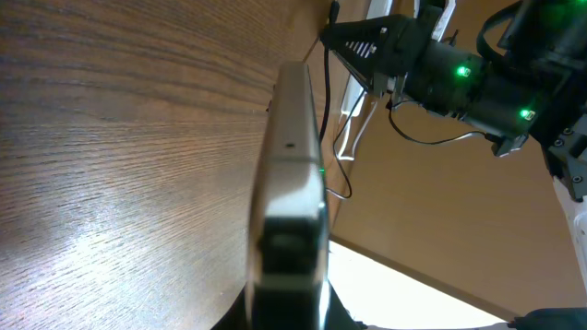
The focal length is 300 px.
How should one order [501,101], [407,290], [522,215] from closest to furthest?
[501,101] < [522,215] < [407,290]

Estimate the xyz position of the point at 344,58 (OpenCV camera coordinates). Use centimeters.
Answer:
(5.1, -10.6, 29.9)

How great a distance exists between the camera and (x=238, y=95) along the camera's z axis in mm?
206

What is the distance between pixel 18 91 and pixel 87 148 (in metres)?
0.030

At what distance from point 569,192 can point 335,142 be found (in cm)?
34.3

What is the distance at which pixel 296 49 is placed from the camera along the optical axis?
0.888ft

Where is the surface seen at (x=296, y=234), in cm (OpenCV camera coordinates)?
(0.1, 1.4, 6.0)

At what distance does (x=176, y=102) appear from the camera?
15.4cm

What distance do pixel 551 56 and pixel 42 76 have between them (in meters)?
0.309

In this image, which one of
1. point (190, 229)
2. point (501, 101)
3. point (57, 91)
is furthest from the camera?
point (501, 101)

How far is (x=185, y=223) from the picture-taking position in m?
0.194

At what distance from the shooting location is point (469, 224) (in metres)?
0.813

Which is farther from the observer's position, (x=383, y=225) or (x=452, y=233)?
(x=383, y=225)

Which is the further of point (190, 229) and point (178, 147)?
point (190, 229)

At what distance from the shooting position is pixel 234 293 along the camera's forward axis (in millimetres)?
320

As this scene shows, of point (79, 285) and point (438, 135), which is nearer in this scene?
point (79, 285)

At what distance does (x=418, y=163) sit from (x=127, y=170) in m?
0.826

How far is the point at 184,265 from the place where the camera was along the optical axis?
0.683 feet

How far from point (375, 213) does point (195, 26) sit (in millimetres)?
850

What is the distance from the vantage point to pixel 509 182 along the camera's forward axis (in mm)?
763

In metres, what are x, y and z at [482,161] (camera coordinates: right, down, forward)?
(0.497, -0.008, 0.780)

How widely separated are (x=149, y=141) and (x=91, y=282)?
0.232ft

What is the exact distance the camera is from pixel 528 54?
23.2 cm
